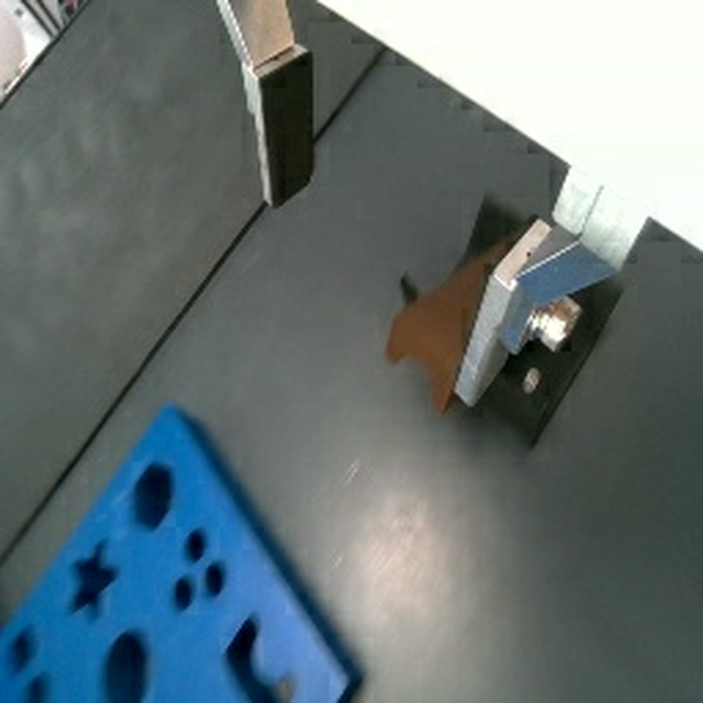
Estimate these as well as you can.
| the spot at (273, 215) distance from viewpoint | 47.3 centimetres |
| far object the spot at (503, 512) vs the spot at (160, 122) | the spot at (160, 122) |
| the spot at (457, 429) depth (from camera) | 35.1 centimetres |
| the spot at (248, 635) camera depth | 32.6 centimetres |
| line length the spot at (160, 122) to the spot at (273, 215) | 13.0 centimetres |
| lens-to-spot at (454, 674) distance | 30.1 centimetres |
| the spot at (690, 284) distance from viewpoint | 33.3 centimetres |
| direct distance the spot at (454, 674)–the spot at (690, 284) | 28.7 centimetres |
